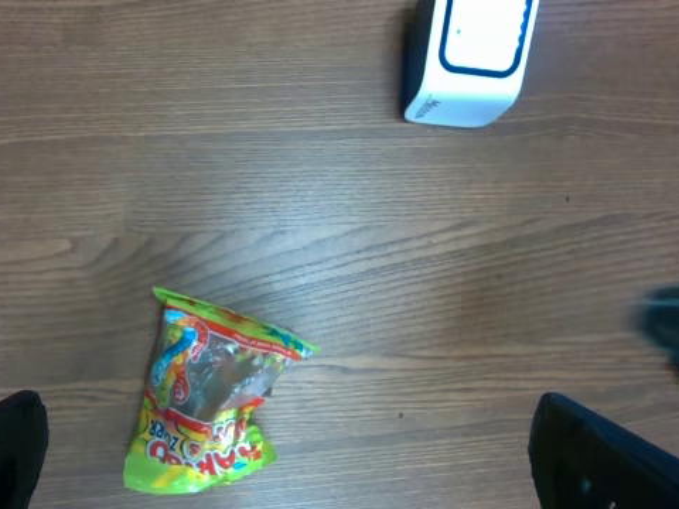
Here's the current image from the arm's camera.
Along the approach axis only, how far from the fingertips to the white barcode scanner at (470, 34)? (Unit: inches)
About 13.7 inches.
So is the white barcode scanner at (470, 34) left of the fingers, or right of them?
Right.
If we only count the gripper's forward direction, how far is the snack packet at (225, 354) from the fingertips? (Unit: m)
About 0.225 metres.
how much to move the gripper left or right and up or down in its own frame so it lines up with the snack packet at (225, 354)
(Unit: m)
Left by 0.045 metres and down by 0.160 metres.
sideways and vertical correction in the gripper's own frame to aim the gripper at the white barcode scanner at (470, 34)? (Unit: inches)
Right by 6.1 inches and up by 2.8 inches.
